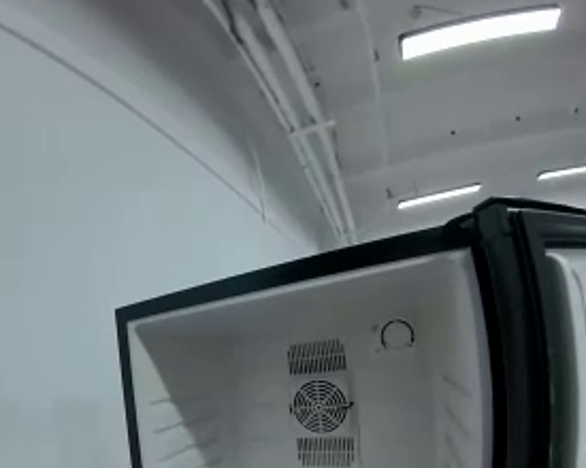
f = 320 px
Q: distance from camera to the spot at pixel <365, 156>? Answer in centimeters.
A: That's 422.4 centimeters.
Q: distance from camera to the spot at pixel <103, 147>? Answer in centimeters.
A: Its depth is about 88.2 centimeters.
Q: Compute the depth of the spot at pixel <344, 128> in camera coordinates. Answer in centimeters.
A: Roughly 377.8 centimeters.
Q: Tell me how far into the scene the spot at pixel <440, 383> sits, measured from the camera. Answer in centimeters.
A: 40.0 centimeters or so.
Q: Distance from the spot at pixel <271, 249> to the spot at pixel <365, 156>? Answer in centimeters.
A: About 237.2 centimeters.
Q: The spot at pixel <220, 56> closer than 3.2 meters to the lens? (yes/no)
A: Yes
